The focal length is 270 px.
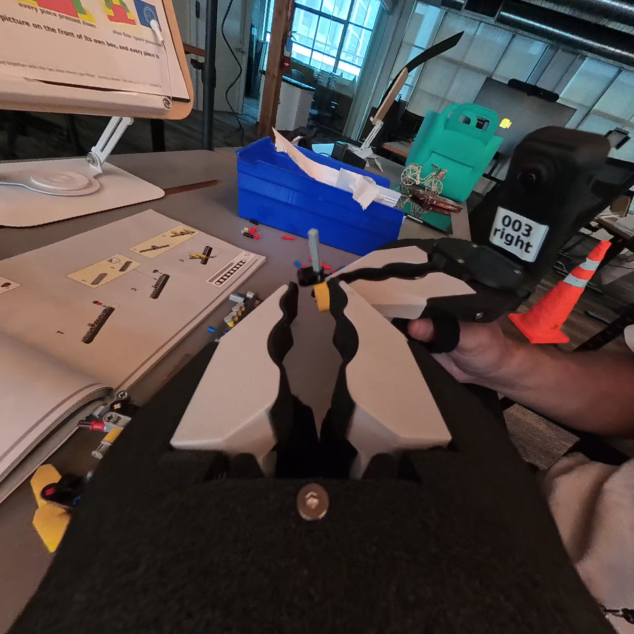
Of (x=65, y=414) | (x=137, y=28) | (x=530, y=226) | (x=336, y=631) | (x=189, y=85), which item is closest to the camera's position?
(x=336, y=631)

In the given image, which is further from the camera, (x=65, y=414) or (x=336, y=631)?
(x=65, y=414)

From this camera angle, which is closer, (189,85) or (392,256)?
(392,256)

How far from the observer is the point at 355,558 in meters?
0.043

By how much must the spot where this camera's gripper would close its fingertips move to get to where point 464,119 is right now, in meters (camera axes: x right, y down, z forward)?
(0.583, -0.768, 0.900)

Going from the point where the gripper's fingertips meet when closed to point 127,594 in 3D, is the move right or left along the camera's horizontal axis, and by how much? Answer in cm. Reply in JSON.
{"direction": "left", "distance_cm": 2.8}

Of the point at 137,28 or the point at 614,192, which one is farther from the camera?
the point at 614,192

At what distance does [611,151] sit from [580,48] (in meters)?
1.812

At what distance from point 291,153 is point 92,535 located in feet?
1.330

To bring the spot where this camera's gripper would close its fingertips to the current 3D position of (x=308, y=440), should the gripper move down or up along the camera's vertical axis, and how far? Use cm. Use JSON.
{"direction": "down", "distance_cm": 11.6}

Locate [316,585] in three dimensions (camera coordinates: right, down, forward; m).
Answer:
(0.000, 0.041, 0.040)

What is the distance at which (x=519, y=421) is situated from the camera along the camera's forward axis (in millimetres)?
1354

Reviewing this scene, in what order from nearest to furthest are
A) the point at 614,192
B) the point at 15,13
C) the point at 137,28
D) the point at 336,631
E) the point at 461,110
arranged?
the point at 336,631 < the point at 15,13 < the point at 137,28 < the point at 614,192 < the point at 461,110

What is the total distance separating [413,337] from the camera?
182 mm

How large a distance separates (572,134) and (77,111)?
0.452m

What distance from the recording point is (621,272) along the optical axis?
3.191 meters

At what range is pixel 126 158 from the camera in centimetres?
52.2

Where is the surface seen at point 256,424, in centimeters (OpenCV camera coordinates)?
(-1.6, 2.7, 6.8)

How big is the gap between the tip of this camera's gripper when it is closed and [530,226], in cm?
15.7

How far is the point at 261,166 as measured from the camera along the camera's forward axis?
41.1 centimetres

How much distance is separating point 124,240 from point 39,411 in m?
0.248

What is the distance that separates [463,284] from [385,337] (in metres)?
0.111

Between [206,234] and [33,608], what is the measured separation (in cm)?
41.3

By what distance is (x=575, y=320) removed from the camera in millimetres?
2500

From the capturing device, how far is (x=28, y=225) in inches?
11.96

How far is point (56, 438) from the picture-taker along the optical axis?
16.4 centimetres

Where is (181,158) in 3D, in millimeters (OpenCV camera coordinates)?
(-311, -364, 611)
